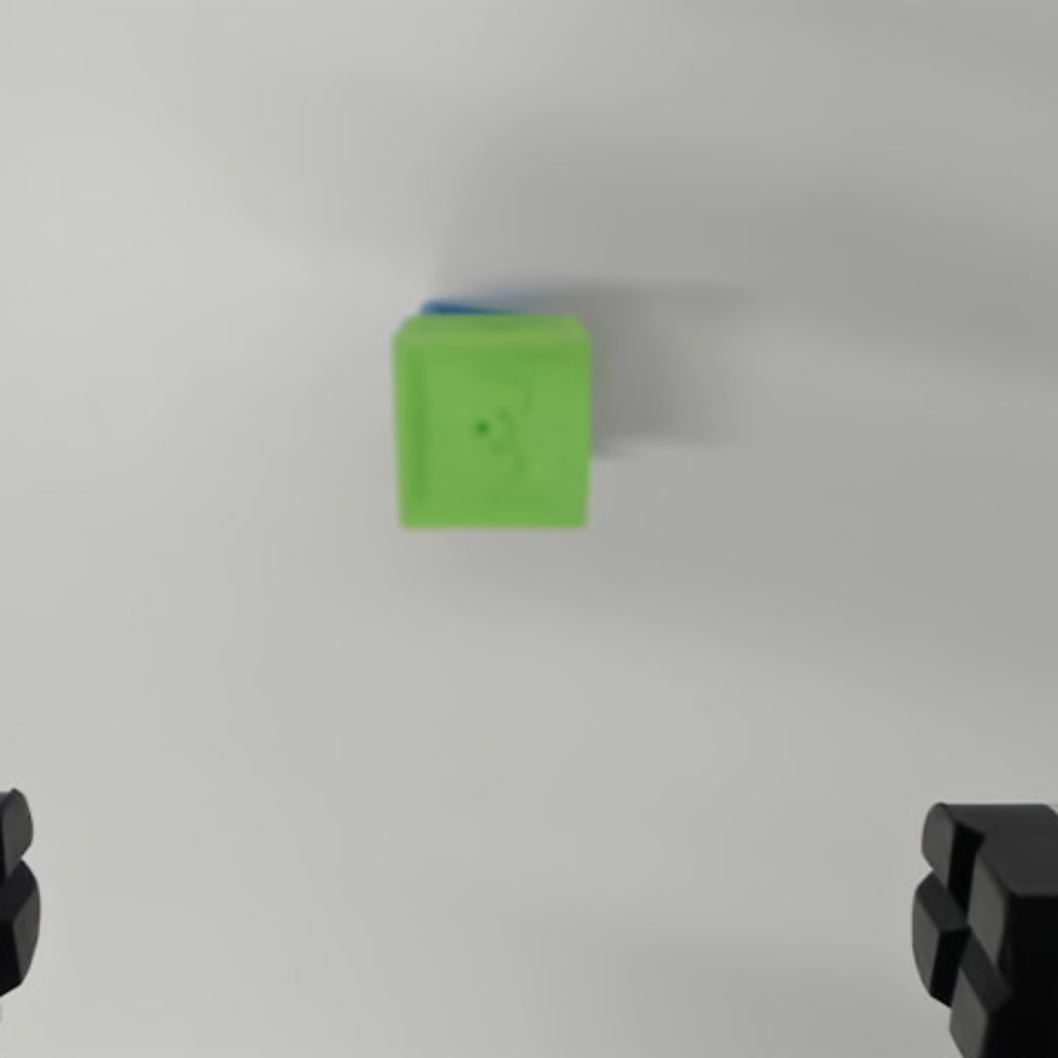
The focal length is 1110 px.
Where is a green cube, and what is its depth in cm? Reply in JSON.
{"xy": [490, 386], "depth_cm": 31.0}
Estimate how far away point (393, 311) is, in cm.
40.5
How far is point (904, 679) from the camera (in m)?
0.444
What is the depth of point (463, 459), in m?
0.316
